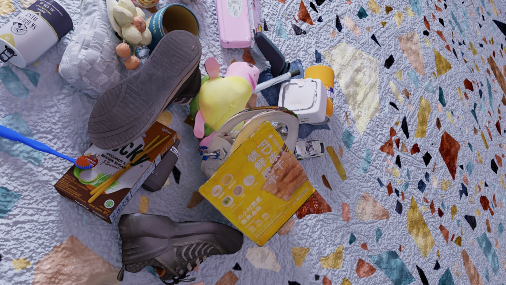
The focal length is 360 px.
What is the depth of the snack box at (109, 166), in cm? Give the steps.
Endpoints: (157, 121), (87, 210)
Real span: about 19.1 cm
Span in the image = sqrt((157 - 87)^2 + (210 - 121)^2) = 113 px
Distance = focal length * real span / span in the image = 360 * 19.1 / 113 = 60.8 cm
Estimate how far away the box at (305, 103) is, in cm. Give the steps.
Endpoints: (278, 102), (326, 102)
Real span: about 11.6 cm
Span in the image = 326 - 278 = 48 px
Distance = focal length * real span / span in the image = 360 * 11.6 / 48 = 87.0 cm
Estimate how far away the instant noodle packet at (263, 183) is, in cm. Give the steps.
Endpoints: (228, 218), (293, 153)
Real span: about 16.7 cm
Span in the image = sqrt((293 - 228)^2 + (218 - 153)^2) = 92 px
Distance = focal length * real span / span in the image = 360 * 16.7 / 92 = 65.3 cm
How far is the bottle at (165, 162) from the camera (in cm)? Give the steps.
Endpoints: (179, 140), (144, 189)
Real span: about 11.1 cm
Span in the image = sqrt((179 - 144)^2 + (189 - 140)^2) = 60 px
Distance = focal length * real span / span in the image = 360 * 11.1 / 60 = 66.6 cm
